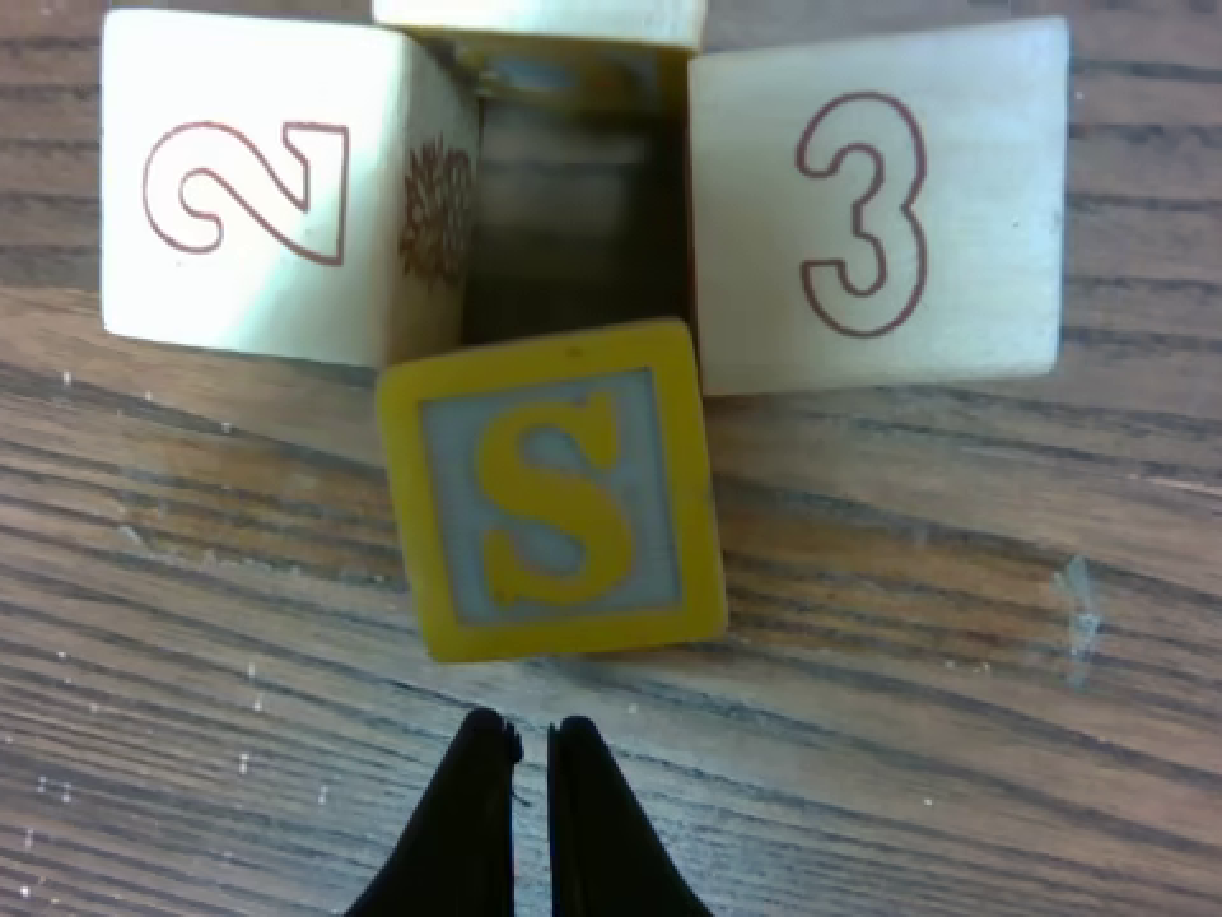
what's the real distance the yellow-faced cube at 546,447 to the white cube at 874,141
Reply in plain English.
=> Looks like 39 millimeters.
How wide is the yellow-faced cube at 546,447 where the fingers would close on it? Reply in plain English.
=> Close to 30 millimeters.
